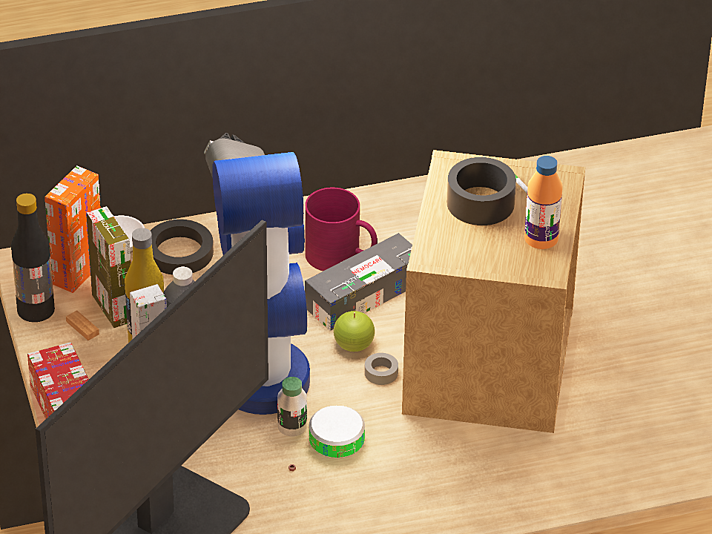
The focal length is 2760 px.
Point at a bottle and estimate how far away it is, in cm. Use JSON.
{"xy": [291, 408], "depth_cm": 416.4}
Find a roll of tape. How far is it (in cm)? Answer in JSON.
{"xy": [182, 231], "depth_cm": 453.4}
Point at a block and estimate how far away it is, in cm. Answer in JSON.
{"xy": [82, 325], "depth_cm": 436.5}
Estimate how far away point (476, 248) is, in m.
4.083
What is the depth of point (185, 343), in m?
3.869
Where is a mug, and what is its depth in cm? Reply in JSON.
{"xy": [333, 227], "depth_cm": 441.8}
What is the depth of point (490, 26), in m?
4.773
